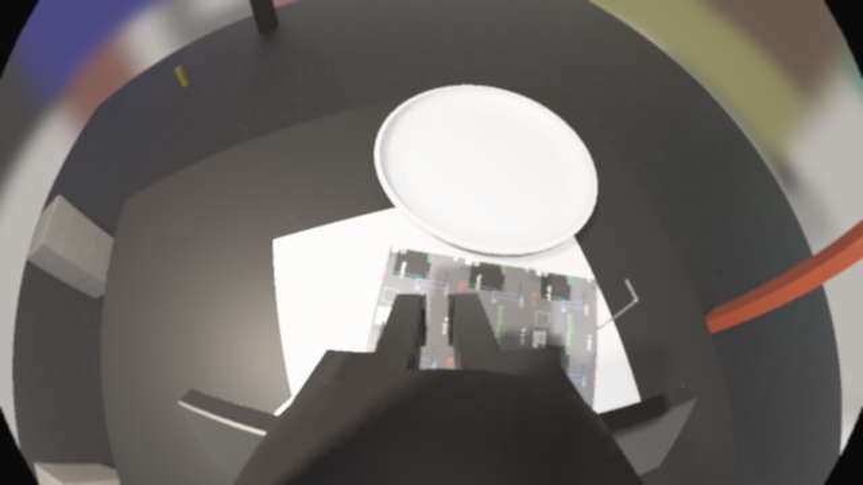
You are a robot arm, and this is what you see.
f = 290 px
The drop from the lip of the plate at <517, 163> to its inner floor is 22 mm.
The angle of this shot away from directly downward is 27°.
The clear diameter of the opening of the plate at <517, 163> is 248 mm.
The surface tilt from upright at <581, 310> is 90°.
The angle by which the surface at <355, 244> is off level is 0°.
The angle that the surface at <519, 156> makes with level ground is 0°.
